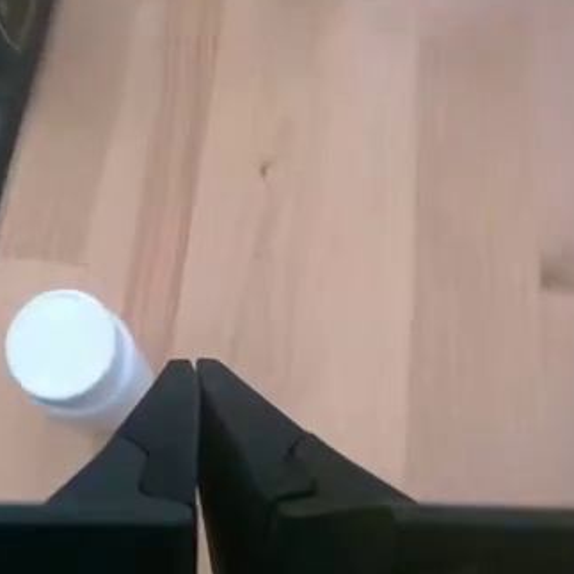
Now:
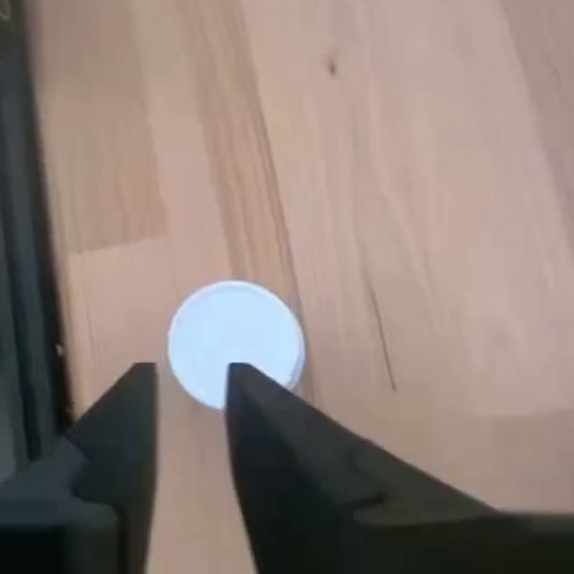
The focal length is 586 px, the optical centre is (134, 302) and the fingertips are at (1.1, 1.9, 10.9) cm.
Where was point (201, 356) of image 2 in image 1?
[39, 359]
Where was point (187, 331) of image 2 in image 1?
[28, 334]
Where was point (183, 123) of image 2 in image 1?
[128, 181]
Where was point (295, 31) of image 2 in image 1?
[245, 134]
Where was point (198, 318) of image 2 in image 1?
[37, 325]
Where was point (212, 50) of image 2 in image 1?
[173, 129]
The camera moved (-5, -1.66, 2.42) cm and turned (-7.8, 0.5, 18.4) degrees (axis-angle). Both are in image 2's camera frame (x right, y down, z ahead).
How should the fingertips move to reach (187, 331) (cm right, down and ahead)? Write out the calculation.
Same point in image 1: (28, 334)
Lens distortion: small
Corrected for the turn = (28, 334) rotated by (7.8, -0.5, -18.4) degrees = (26, 288)
Shift in x = 26 - 187 = -161 px
Pixels from centre = 26 - 134 = -108 px
Depth = (focal length * move right - pixels from centre * move ahead) / shift = (586 * (-5) - (-108) * 2.42) / (-161) = (-2930 - (-261.36)) / (-161) = -2668.64 / (-161) = 16.6 cm
Right of the camera = (x - centre x) * depth / focal length = (187 - 134) * 16.6 / 586 = 1.5 cm
Down from the camera = (y - centre y) * depth / focal length = (331 - 302) * 16.6 / 586 = 0.8 cm
From the fingertips = (right, down, depth) - fingertips = (1.5, 0.8, 16.6) - (1.1, 1.9, 10.9) = (0.4, -1.1, 5.7) cm
Would the fingertips close on that exact spot? no
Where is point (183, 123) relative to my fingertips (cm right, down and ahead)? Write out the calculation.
Same point in image 1: (128, 181)
Lens distortion: small
Corrected for the turn = (128, 181) rotated by (7.8, -0.5, -18.4) degrees = (70, 106)
Shift in x = 70 - 183 = -113 px
Pixels from centre = 70 - 134 = -64 px
Depth = (focal length * move right - pixels from centre * move ahead) / shift = (586 * (-5) - (-64) * 2.42) / (-113) = (-2930 - (-154.88)) / (-113) = -2775.12 / (-113) = 24.6 cm
Right of the camera = (x - centre x) * depth / focal length = (183 - 134) * 24.6 / 586 = 2.1 cm
Down from the camera = (y - centre y) * depth / focal length = (123 - 302) * 24.6 / 586 = -7.5 cm
From the fingertips = (right, down, depth) - fingertips = (2.1, -7.5, 24.6) - (1.1, 1.9, 10.9) = (1.0, -9.4, 13.7) cm
Would the fingertips close on that exact spot? no
